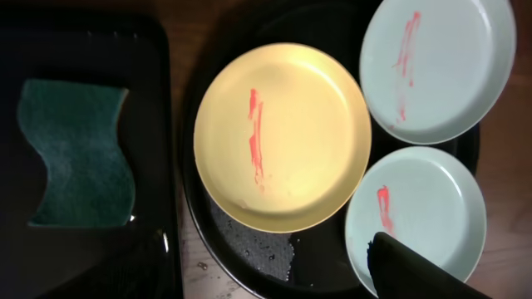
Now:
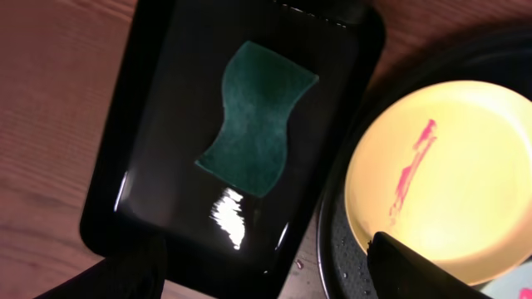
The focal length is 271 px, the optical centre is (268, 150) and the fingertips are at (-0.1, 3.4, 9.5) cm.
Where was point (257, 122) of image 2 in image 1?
[80, 155]
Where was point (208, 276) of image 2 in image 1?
out of view
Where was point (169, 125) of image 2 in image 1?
out of view
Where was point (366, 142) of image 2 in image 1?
[201, 131]
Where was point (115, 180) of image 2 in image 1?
out of view
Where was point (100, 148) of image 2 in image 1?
out of view
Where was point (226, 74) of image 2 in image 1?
[21, 121]
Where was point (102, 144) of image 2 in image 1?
out of view
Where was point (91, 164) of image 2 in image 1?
out of view
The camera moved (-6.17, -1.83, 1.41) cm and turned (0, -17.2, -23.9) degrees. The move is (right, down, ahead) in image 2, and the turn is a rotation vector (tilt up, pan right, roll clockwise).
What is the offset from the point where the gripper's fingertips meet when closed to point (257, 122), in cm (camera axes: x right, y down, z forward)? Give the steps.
Match in image 1: (80, 155)
Lens distortion: small
Corrected for the turn = (80, 155) rotated by (0, 17.2, 23.9) degrees = (192, 103)
Shift in x = 192 - 257 = -65 px
Pixels from centre = 192 - 268 = -76 px
Depth = (focal length × move right - pixels from centre × move ahead) / shift = (271 × (-6.17) - (-76) × 1.41) / (-65) = (-1672.07 - (-107.16)) / (-65) = -1564.91 / (-65) = 24.1 cm
Right of the camera = (x - centre x) × depth / focal length = (257 - 268) × 24.1 / 271 = -1.0 cm
Down from the camera = (y - centre y) × depth / focal length = (122 - 150) × 24.1 / 271 = -2.5 cm
Offset = (right, down, depth) - fingertips = (-1.0, -2.5, 24.1) - (-0.1, 3.4, 9.5) = (-0.9, -5.9, 14.6) cm
Is that point where the fingertips would close? no
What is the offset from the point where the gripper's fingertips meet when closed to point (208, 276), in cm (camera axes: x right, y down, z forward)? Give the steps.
Match in image 1: out of view, so can't triangulate
Estimated depth ≈ 27.1 cm
Right of the camera ≈ -6.1 cm
Down from the camera ≈ 12.8 cm
Offset = (right, down, depth) - fingertips = (-6.1, 12.8, 27.1) - (-0.1, 3.4, 9.5) = (-6.0, 9.4, 17.6) cm
Is that point where the fingertips would close? no
